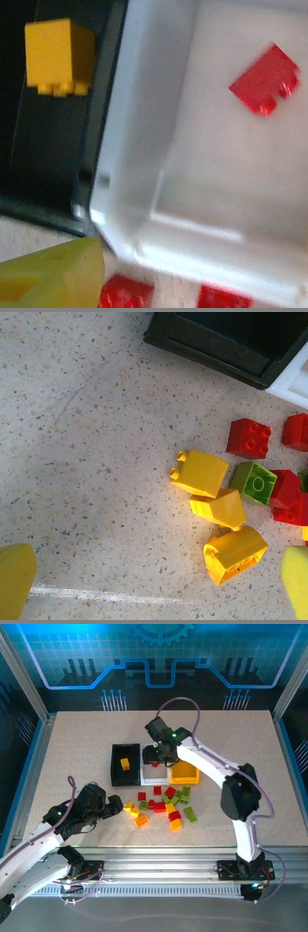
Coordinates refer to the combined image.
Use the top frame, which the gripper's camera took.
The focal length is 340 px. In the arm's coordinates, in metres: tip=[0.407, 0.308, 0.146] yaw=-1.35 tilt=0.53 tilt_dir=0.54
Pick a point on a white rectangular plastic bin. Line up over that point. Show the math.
White rectangular plastic bin: at (148, 65)
Where the gripper would land: (246, 190)
Error right in the picture ≈ -0.040 m
Error up in the picture ≈ 0.068 m
Picture right, in the arm's axes = (cos(yaw), sin(yaw)) = (cos(-1.35), sin(-1.35)) = (0.219, -0.976)
Picture up, in the arm's axes = (-sin(yaw), cos(yaw)) = (0.976, 0.219)
Move = error right · picture right + error up · picture up = -0.040 · (0.219, -0.976) + 0.068 · (0.976, 0.219) = (0.058, 0.054) m
Target = tip + move = (0.407, 0.308) + (0.058, 0.054) = (0.465, 0.362) m
Distance to move = √(0.058² + 0.054²) = 0.079 m
Lined up to begin with (within 0.02 m)? 0.079 ≥ 0.02, so no
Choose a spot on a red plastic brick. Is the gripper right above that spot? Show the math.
Red plastic brick: at (265, 79)
Where the gripper would land: (246, 190)
Error right in the picture ≈ 0.015 m
Error up in the picture ≈ 0.062 m
Picture right, in the arm's axes = (cos(yaw), sin(yaw)) = (cos(-1.35), sin(-1.35)) = (0.219, -0.976)
Picture up, in the arm's axes = (-sin(yaw), cos(yaw)) = (0.976, 0.219)
Move = error right · picture right + error up · picture up = 0.015 · (0.219, -0.976) + 0.062 · (0.976, 0.219) = (0.064, -0.001) m
Target = tip + move = (0.407, 0.308) + (0.064, -0.001) = (0.471, 0.307) m
Distance to move = √(0.064² + (-0.001)²) = 0.064 m
Lined up (within 0.02 m)? 0.064 ≥ 0.02, so no
